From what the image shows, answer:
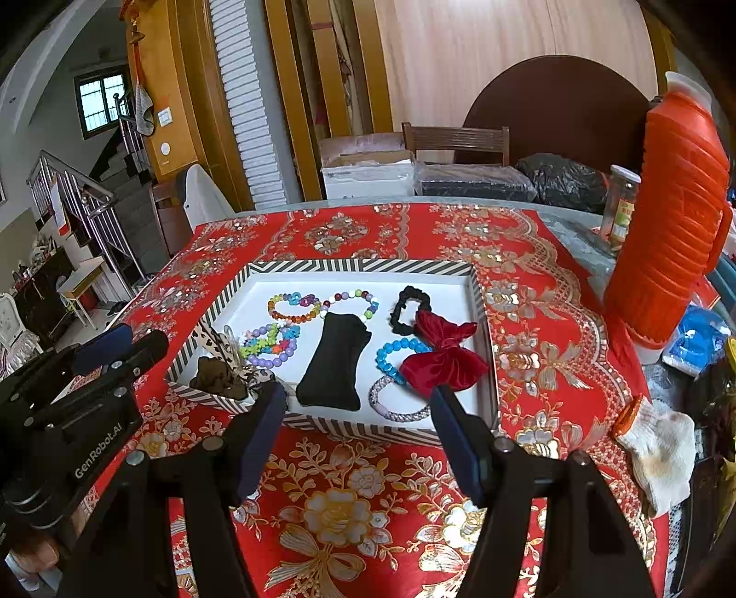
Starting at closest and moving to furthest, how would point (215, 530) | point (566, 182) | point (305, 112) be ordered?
point (215, 530) < point (566, 182) < point (305, 112)

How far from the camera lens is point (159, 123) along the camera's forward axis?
869 mm

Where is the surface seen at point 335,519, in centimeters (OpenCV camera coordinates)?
(-1.5, 15.8, 17.5)

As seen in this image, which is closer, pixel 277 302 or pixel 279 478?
pixel 279 478

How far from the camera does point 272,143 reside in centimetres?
103.4

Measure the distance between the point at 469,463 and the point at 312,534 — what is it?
0.560ft

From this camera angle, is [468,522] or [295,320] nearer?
[468,522]

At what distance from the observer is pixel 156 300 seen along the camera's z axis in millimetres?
460

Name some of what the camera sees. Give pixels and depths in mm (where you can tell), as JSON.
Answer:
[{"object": "orange flask", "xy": [667, 221]}, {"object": "red flowery cloth", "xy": [350, 506], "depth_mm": 183}, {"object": "striped tray", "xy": [368, 266], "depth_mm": 373}, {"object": "chair", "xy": [456, 140], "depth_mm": 808}, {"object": "red bow", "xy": [444, 361], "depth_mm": 249}, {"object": "jar", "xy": [621, 203]}]

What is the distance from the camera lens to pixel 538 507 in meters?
0.149

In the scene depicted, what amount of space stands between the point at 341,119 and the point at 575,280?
102.0 centimetres

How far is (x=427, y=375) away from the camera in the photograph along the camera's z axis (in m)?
0.235

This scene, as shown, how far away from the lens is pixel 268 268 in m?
0.411

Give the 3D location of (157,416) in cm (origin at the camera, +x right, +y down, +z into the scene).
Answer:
(-23.6, 12.2, 26.0)

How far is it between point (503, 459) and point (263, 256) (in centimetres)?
51.1

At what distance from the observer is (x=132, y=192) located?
7.820 feet

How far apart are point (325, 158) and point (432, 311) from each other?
0.947 m

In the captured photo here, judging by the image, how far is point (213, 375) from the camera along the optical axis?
0.255 metres
